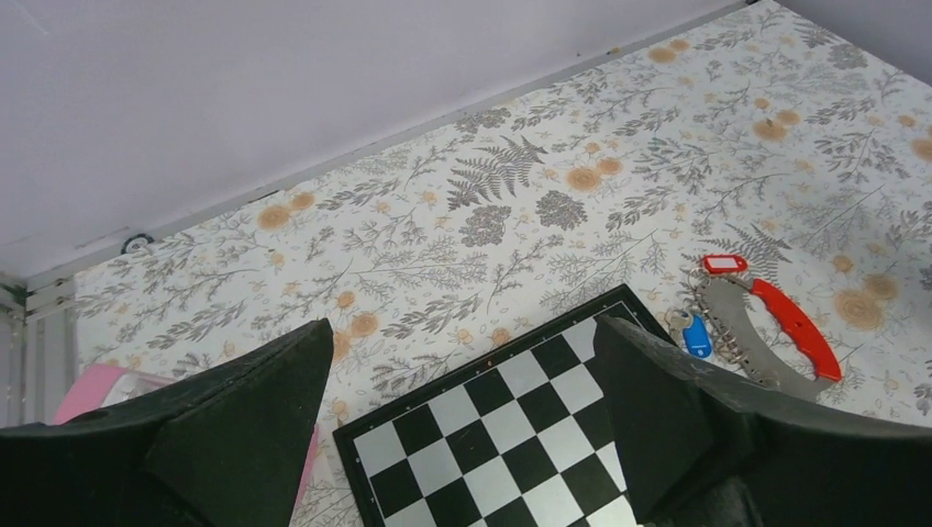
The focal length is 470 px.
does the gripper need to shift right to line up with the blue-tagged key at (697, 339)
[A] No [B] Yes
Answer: [B]
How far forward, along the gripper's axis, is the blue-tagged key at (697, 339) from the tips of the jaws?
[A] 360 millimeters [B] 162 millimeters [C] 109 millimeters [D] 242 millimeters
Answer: [B]
